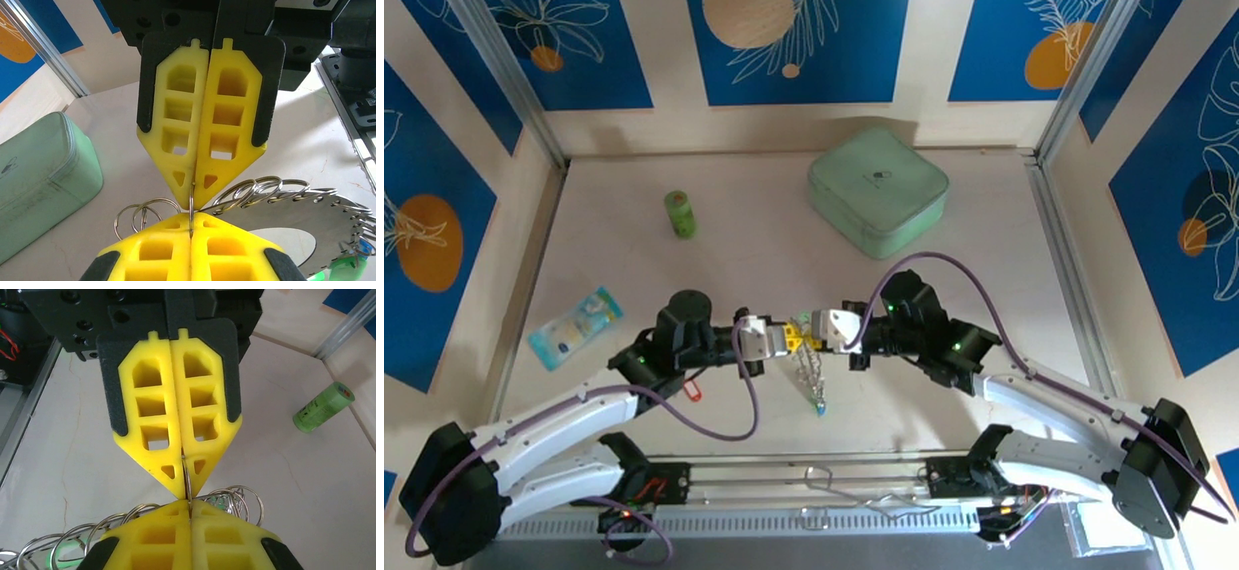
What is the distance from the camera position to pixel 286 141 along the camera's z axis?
1.134 ft

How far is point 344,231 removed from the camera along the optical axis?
13.2 centimetres

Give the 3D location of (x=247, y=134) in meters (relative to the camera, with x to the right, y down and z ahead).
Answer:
(0.022, -0.002, 0.085)

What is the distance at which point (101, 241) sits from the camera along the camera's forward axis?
0.340 meters

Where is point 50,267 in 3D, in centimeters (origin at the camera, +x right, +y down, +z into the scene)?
(-20.6, 19.0, 34.0)

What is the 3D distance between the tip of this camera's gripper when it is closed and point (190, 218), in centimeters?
1.1

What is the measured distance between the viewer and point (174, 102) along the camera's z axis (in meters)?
0.088

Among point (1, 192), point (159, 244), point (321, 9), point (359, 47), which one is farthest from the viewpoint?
point (1, 192)

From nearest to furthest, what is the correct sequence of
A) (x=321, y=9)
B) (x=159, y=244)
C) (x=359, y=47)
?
(x=159, y=244)
(x=321, y=9)
(x=359, y=47)

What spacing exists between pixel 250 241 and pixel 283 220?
6.5 cm

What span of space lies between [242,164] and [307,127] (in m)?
0.310

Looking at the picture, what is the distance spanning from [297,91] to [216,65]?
380 mm

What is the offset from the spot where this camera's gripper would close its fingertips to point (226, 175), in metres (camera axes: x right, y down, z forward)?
(0.013, -0.022, -0.006)

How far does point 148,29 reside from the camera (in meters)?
0.107

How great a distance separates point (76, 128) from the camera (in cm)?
47.6

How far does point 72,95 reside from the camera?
0.825 metres

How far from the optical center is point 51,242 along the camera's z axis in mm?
372

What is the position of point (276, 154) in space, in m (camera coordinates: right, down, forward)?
(0.128, 0.021, 0.336)

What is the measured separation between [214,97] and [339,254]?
0.139 metres

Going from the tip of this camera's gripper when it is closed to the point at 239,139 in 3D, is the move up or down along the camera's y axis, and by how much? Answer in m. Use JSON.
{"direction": "up", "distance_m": 0.035}

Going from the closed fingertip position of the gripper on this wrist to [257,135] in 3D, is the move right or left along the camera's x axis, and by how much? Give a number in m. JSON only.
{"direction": "right", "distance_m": 0.024}

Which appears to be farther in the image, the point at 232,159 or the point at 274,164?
the point at 274,164

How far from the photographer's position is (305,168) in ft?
0.998

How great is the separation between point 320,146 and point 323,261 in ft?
0.667

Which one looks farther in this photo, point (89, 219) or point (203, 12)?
point (89, 219)

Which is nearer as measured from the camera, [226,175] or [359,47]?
[226,175]

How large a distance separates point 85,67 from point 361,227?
2.760 ft
